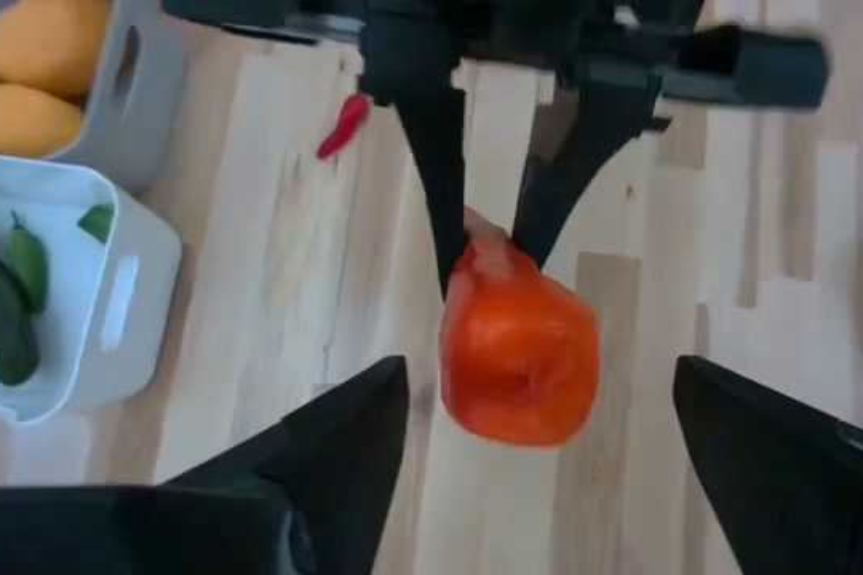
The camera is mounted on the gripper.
[request] I need to line up with the white basket at x=99, y=325. How far sideways (centimetres)? Roughly is fine. Use a full sentence.
[reply] The lateral shift required before the jaws line up with the white basket at x=99, y=325 is 22cm to the left.
[request] I need to line up with the red chili. How far sideways (centimetres)? Roughly is fine. Use a full sentence.
[reply] The lateral shift required before the jaws line up with the red chili is 11cm to the left.
[request] Report the distance the red chili lies ahead of the fingertips along the gripper's heading. I need it in centimetres. Roughly is fine. Use a full sentence.
[reply] Looking down the gripper's axis, the fingertips are behind the red chili by 29cm.
